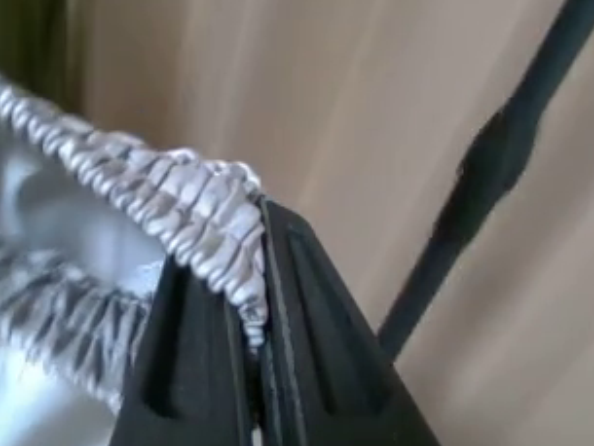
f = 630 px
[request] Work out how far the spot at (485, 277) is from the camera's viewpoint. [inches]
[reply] Approximately 32 in
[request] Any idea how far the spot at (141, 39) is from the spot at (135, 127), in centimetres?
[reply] Approximately 12 cm
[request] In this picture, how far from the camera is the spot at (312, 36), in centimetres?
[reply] Approximately 67 cm
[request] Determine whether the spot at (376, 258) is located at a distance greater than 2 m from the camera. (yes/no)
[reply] No
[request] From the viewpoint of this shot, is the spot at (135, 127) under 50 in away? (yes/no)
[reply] Yes
